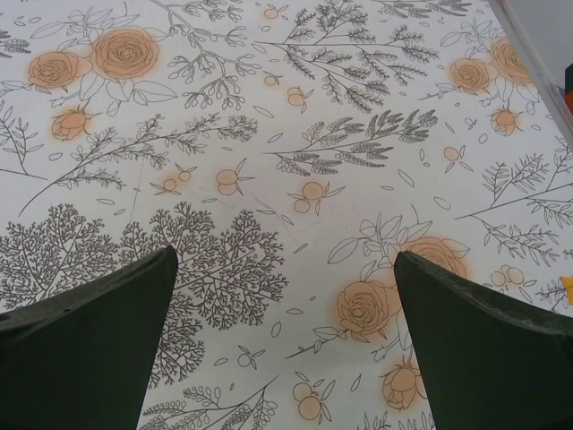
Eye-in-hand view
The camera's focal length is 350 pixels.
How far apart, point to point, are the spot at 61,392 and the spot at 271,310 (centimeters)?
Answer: Around 10.4 cm.
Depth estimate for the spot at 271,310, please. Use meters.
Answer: Estimated at 0.171 m.
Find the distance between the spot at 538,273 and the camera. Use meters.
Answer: Estimated at 0.191 m.
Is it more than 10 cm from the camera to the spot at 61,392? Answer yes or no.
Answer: No
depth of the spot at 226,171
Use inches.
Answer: Maybe 7.6 in.
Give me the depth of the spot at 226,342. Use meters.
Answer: Estimated at 0.165 m.
